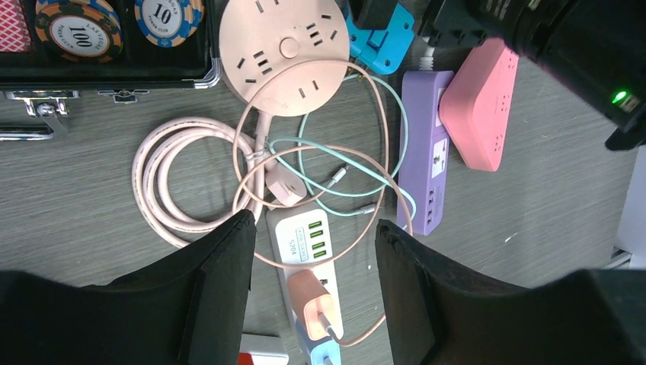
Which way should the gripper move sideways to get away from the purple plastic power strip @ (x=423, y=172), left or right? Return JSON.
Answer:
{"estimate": "left"}
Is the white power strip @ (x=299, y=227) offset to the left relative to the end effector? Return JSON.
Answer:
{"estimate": true}
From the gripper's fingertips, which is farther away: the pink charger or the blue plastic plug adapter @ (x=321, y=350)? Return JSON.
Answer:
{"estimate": "pink charger"}
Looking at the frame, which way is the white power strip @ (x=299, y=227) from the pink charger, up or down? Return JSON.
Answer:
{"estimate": "down"}
